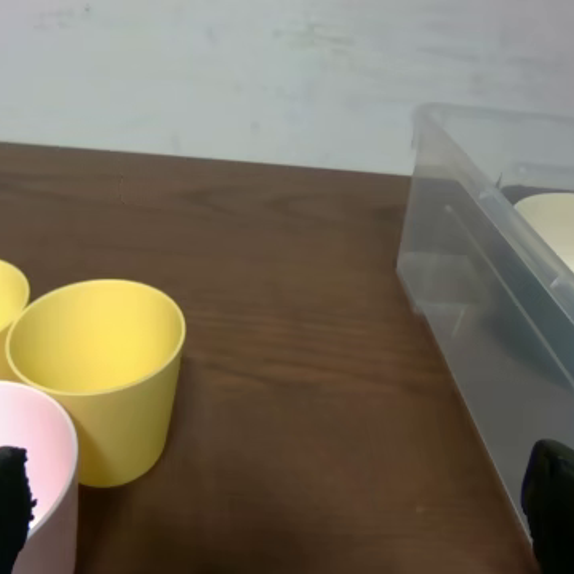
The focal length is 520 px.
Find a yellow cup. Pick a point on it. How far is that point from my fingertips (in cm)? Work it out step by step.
Where the fingertips would meet: pixel (261, 471), depth ~ 9.5 cm
Yellow cup: pixel (98, 334), depth ~ 27.4 cm
Ahead = object depth - fingertip depth = 27.4 - 9.5 = 17.9 cm
Right of the fingertips ~ -8.8 cm
Down from the fingertips ~ -0.9 cm
Straight-line distance = sqrt(ahead**2 + right**2 + down**2) = sqrt(17.9**2 + (-8.8)**2 + (-0.9)**2) = 20.0 cm
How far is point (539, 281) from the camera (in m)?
0.223
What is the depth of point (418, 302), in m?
0.406
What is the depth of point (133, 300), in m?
0.266
